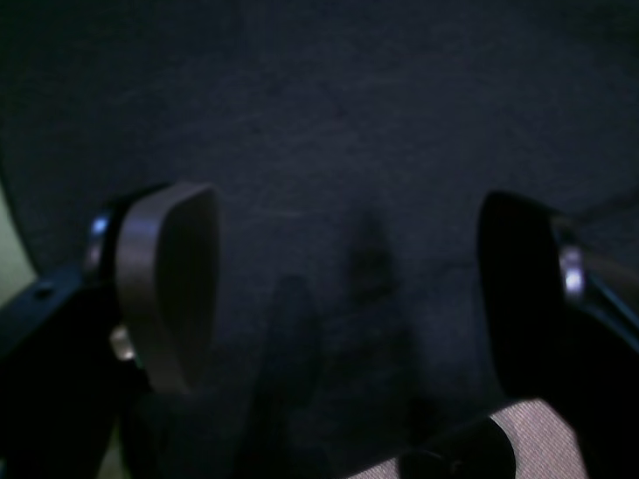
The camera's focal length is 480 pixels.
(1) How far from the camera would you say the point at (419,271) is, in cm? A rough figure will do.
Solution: 17 cm.
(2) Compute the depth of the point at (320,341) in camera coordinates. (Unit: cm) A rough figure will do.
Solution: 17 cm.
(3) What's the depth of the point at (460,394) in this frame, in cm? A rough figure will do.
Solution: 17 cm.
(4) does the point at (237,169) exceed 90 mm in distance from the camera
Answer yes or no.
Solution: Yes.
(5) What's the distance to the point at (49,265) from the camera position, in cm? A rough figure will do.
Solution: 18 cm.
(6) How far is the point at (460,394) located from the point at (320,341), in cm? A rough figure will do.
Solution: 5 cm.
